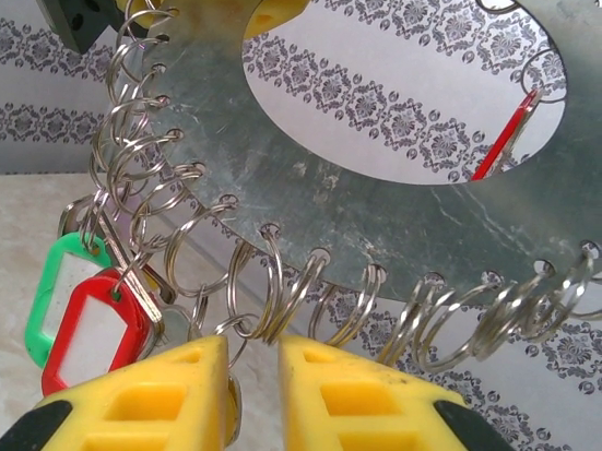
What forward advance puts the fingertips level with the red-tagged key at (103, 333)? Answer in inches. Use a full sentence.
To be level with the red-tagged key at (103, 333), the gripper must still advance 0.4 inches.
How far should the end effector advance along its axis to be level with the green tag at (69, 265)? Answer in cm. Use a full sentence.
For the fingertips to be even with the green tag at (69, 265), the arm must advance 2.4 centimeters.
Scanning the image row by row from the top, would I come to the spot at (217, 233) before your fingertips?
Yes.
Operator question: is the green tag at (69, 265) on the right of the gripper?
no
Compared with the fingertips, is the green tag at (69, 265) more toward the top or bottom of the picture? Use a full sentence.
The green tag at (69, 265) is nearer the top of the picture than the fingertips.
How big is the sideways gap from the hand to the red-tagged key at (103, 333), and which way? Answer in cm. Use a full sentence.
To line the gripper up with the red-tagged key at (103, 333), it needs to move 3.7 centimeters left.
